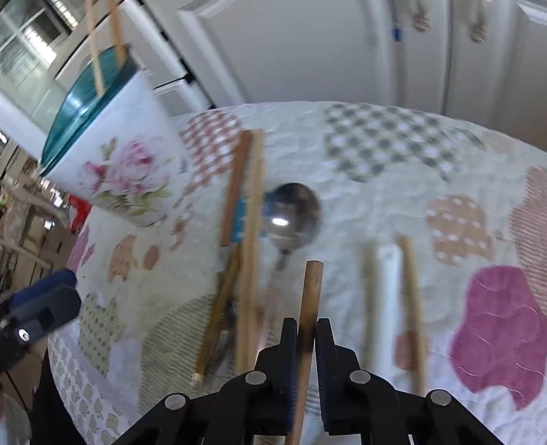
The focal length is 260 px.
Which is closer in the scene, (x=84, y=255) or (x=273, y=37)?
(x=84, y=255)

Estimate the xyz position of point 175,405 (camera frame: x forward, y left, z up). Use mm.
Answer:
(59, 31, -52)

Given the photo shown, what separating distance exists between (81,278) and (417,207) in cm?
34.7

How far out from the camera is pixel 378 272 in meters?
0.14

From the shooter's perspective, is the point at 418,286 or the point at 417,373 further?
the point at 418,286

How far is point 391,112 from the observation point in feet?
0.62

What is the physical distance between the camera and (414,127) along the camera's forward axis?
17.4 cm

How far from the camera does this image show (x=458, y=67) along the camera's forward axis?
241 millimetres

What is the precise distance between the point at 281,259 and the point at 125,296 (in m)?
0.15

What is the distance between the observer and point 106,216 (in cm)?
27.6

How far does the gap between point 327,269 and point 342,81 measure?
1.119ft

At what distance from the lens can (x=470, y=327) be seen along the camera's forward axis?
0.10 m

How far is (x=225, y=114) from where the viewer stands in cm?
26.8

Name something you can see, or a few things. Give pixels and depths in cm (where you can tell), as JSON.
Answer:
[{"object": "small round table", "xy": [529, 299]}, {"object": "wooden chopstick", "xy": [310, 299], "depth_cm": 12.6}, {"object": "metal spoon", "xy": [293, 214], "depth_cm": 15.5}, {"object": "white floral holder", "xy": [122, 168], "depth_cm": 16.7}, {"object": "white utensil", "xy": [390, 294], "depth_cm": 12.8}]

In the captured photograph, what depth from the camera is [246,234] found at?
175 mm

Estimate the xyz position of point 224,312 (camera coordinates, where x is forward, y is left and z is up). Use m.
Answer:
(0.158, 0.032, -0.057)

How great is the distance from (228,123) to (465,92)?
32.9cm
